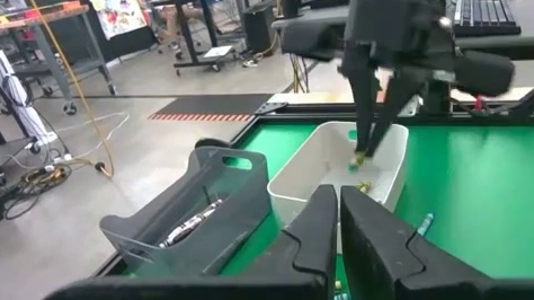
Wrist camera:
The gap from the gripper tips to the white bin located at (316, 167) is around 44 cm.
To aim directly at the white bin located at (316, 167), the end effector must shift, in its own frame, down.
